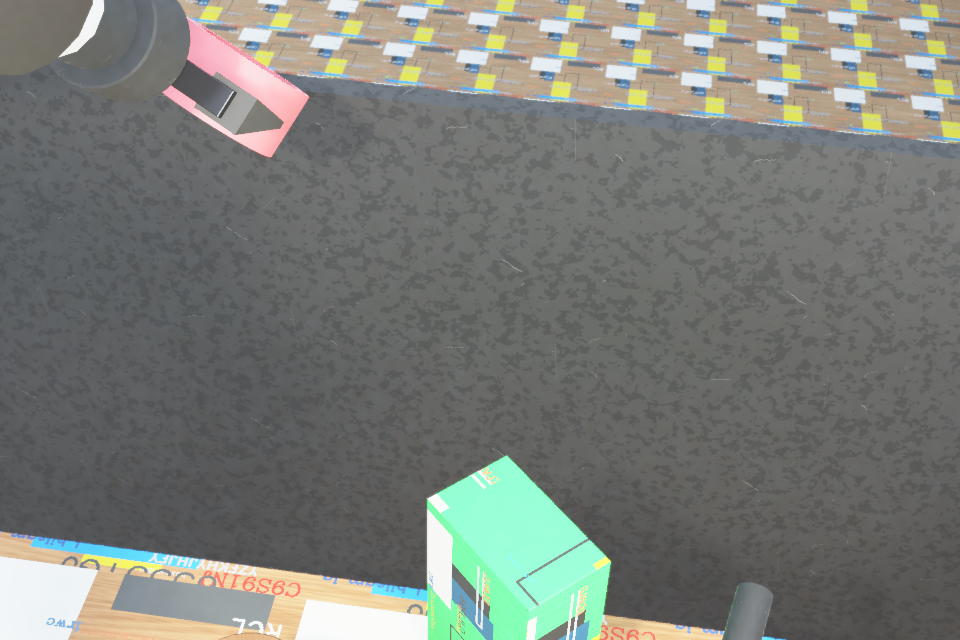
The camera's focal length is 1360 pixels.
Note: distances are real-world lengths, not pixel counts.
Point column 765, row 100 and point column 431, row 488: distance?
158 centimetres
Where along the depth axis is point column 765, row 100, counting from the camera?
266 centimetres
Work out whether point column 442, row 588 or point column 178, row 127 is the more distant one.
Point column 178, row 127
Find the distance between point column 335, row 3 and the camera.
289 centimetres
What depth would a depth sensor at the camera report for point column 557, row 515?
82 centimetres
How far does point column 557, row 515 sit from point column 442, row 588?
10 centimetres
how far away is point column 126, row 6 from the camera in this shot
70 centimetres
